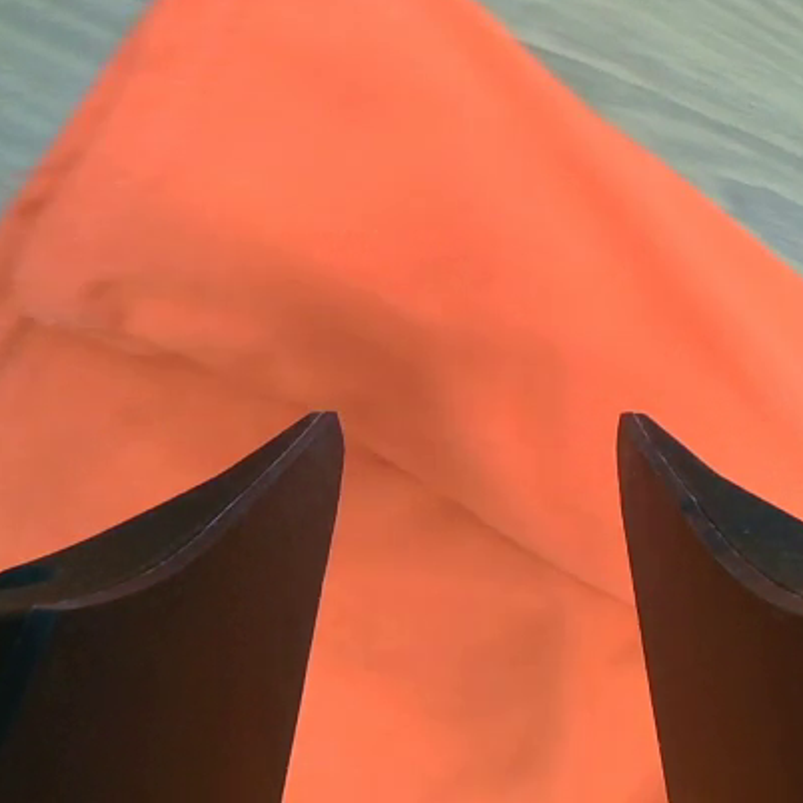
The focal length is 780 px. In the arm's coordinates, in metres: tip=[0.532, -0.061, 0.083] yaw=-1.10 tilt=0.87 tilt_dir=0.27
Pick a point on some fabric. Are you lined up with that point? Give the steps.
Fabric: pixel (320, 194)
Going straight down, the gripper lands at: (434, 399)
Error right in the picture ≈ -0.030 m
Error up in the picture ≈ 0.053 m
Picture right, in the arm's axes = (cos(yaw), sin(yaw)) = (cos(-1.10), sin(-1.10)) = (0.454, -0.891)
Picture up, in the arm's axes = (-sin(yaw), cos(yaw)) = (0.891, 0.454)
Move = error right × picture right + error up × picture up = -0.030 × (0.454, -0.891) + 0.053 × (0.891, 0.454) = (0.034, 0.051) m
Target = tip + move = (0.532, -0.061) + (0.034, 0.051) = (0.566, -0.010) m
Length of the move = √(0.034² + 0.051²) = 0.061 m
Lined up (within 0.02 m)? 0.061 ≥ 0.02, so no
